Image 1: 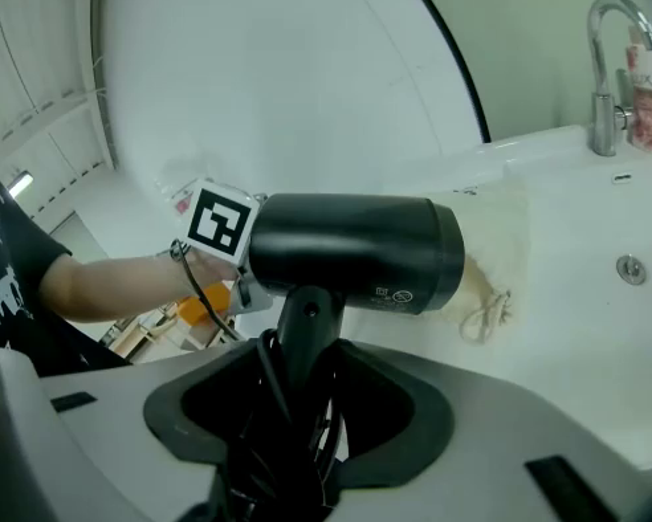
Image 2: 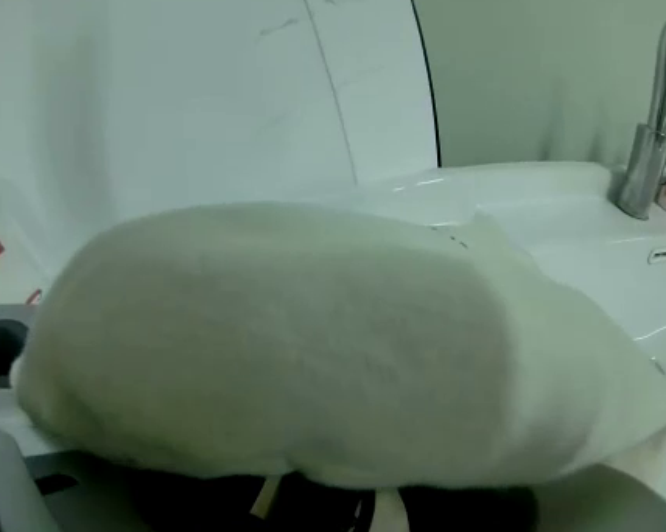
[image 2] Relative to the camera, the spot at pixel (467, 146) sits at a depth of 0.286 m.
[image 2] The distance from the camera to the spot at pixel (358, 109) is 0.230 m.
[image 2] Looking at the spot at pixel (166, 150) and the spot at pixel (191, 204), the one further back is the spot at pixel (191, 204).
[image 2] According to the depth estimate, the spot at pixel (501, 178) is 0.229 m from the camera.
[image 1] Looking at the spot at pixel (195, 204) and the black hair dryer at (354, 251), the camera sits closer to the black hair dryer at (354, 251).
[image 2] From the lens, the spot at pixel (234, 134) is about 0.260 m away.
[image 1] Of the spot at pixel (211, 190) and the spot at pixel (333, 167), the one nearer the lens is the spot at pixel (211, 190).
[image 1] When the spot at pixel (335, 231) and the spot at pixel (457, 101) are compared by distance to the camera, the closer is the spot at pixel (335, 231).
